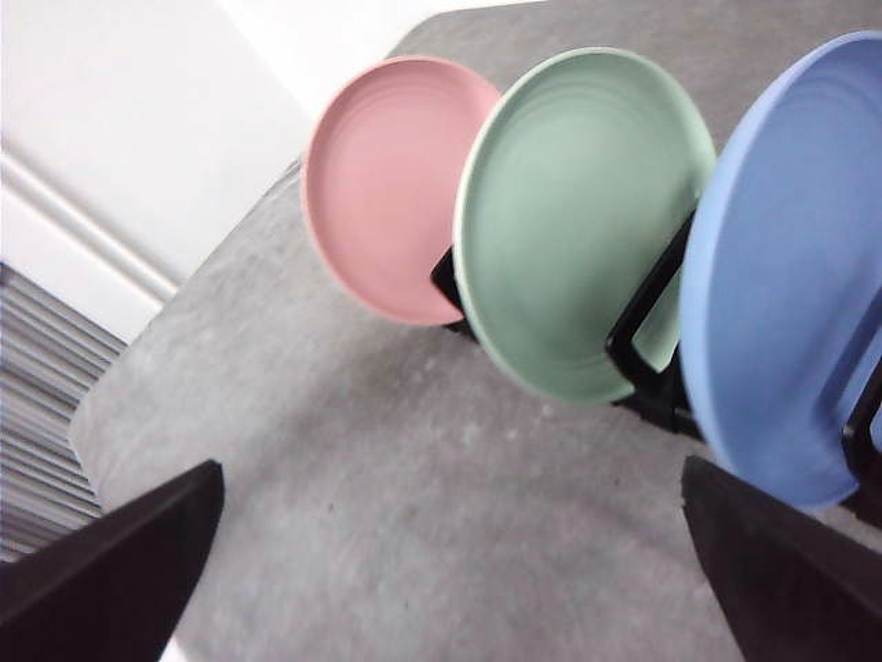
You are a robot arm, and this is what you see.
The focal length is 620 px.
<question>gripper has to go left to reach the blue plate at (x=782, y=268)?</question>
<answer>No</answer>
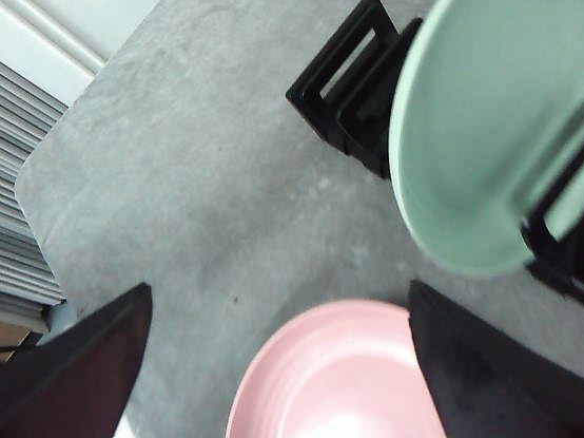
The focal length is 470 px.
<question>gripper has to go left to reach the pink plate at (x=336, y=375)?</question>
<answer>No</answer>
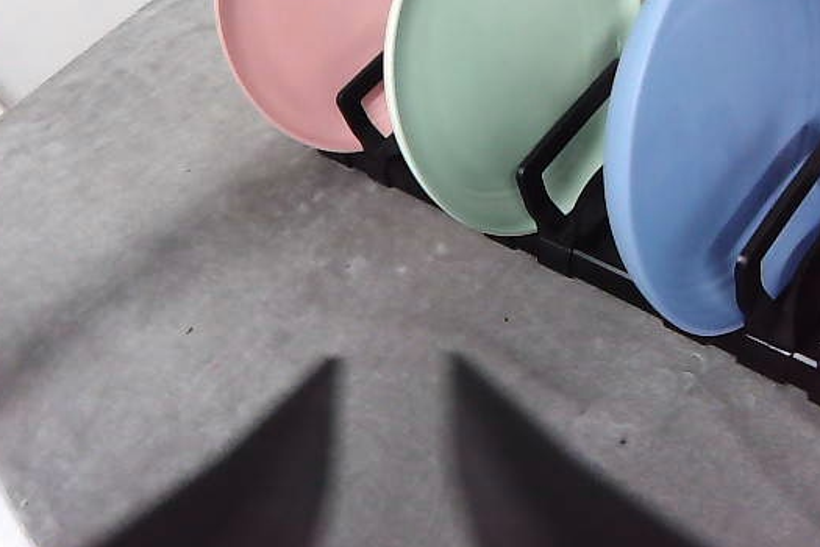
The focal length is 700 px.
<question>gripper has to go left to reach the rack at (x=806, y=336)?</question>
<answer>No</answer>
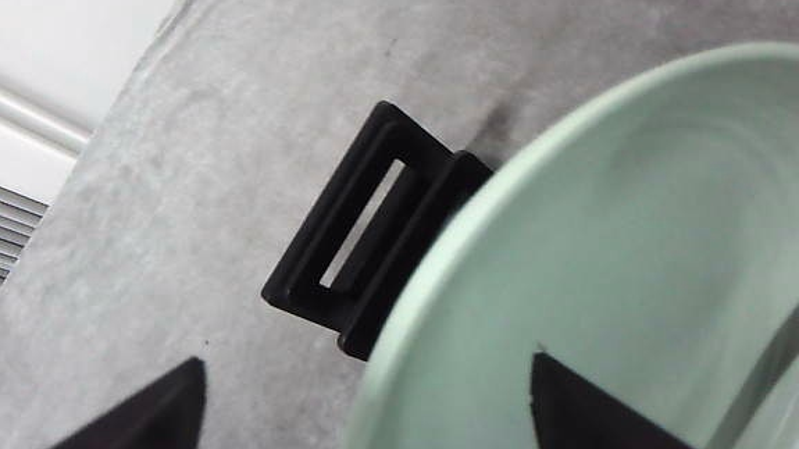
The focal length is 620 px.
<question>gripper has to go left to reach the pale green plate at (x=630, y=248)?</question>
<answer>No</answer>
